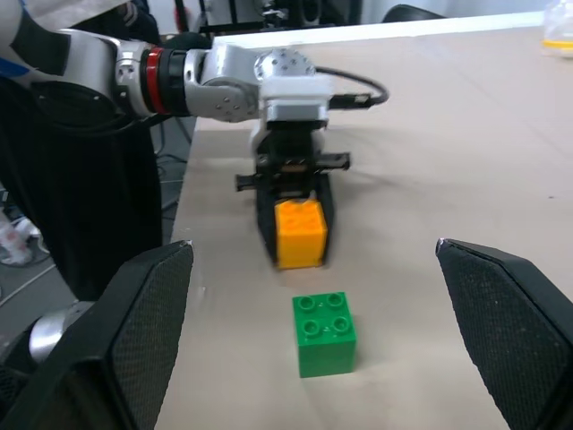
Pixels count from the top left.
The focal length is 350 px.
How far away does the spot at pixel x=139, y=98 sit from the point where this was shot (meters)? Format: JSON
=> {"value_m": 0.307}
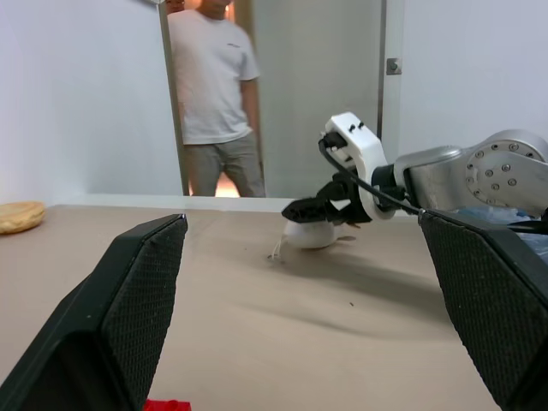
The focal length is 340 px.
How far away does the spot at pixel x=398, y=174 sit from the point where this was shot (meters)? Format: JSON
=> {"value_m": 0.319}
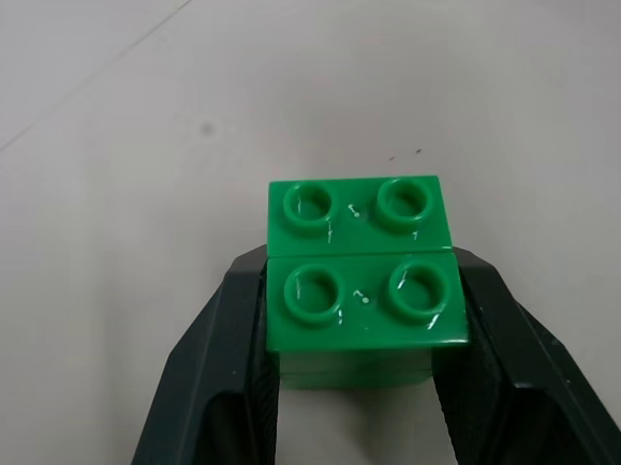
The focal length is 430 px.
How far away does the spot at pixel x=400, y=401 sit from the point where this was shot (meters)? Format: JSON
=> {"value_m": 0.088}
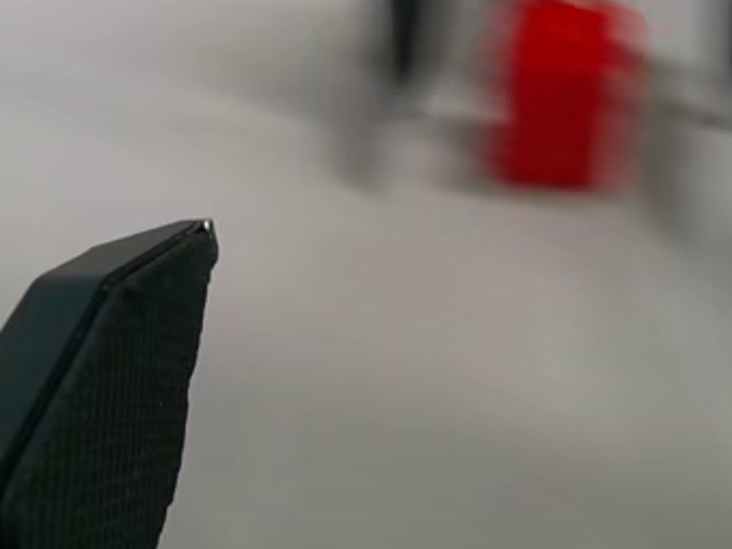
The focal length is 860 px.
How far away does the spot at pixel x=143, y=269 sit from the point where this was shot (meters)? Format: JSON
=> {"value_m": 0.084}
